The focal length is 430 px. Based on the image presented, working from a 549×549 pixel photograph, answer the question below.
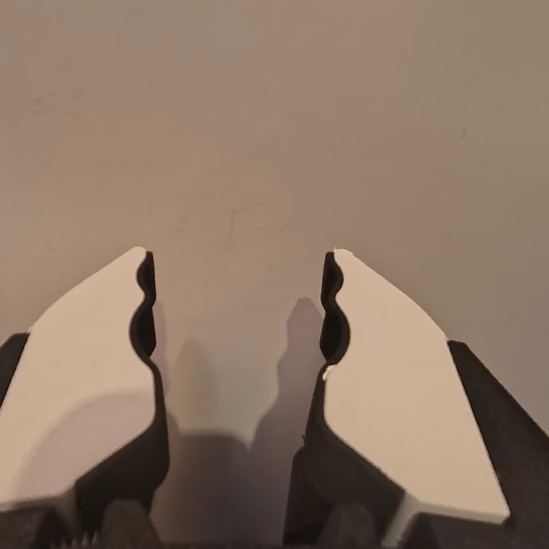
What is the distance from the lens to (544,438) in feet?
0.245

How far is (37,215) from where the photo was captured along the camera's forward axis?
205 millimetres

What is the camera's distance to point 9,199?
0.686 feet

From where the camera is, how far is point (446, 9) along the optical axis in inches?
10.39

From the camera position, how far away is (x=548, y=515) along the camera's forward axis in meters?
0.063

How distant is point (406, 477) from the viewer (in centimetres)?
6.6

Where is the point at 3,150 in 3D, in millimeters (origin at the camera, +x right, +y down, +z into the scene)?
(-149, -67, 223)

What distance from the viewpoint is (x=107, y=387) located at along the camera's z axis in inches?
2.97

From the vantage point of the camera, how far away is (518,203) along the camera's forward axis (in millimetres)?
204

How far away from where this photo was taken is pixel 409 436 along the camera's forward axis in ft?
0.237
